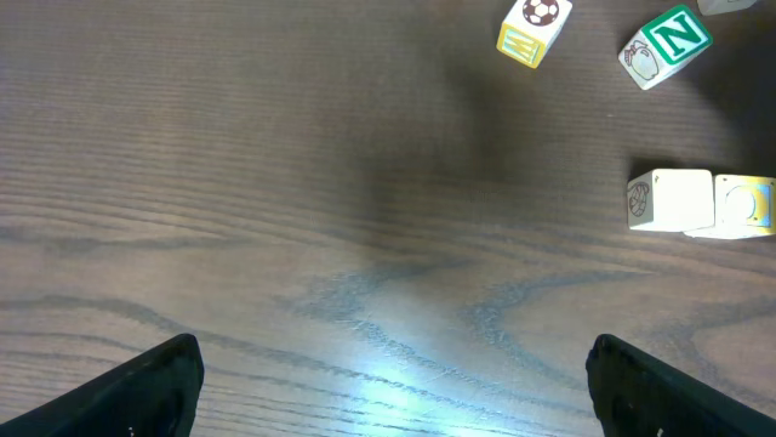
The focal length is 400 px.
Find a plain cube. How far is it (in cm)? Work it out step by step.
Location: (669, 193)
Opposite edges: (670, 169), (670, 231)
Size in the image = 231 - 169 = 62 px
Real size ≈ 3.3 cm
Depth = focal length · real size / size in the image = 400 · 3.3 / 62 = 21.3 cm
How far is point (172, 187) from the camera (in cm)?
27.6
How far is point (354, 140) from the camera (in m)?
0.265
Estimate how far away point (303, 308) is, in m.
0.253
